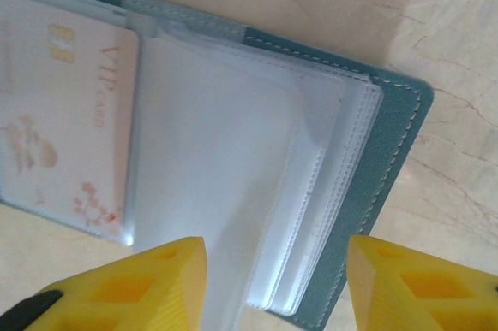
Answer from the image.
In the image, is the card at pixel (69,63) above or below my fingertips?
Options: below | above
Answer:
above
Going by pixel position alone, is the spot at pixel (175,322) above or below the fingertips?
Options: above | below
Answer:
below
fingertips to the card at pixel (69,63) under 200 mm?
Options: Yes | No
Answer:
Yes
